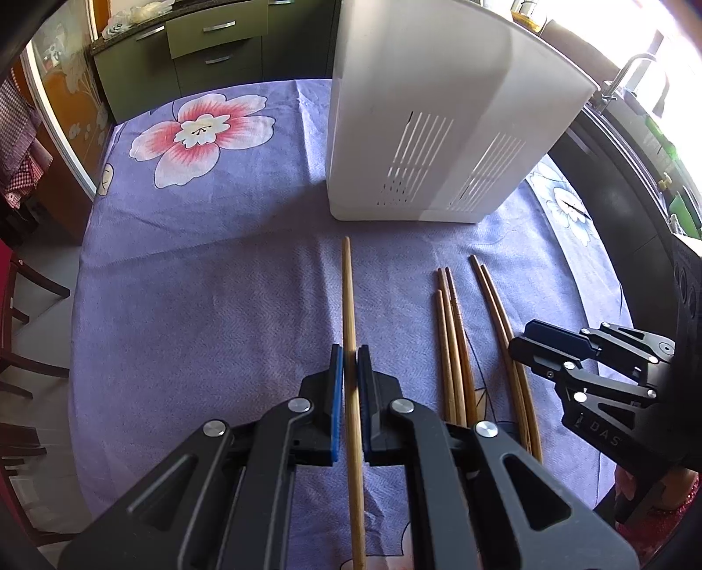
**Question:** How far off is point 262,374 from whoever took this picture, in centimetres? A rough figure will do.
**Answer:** 14 centimetres

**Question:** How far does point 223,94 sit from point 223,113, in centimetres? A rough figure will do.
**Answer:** 6 centimetres

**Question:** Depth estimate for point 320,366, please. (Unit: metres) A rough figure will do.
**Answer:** 0.15 metres

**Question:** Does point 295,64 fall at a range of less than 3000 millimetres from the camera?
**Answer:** yes

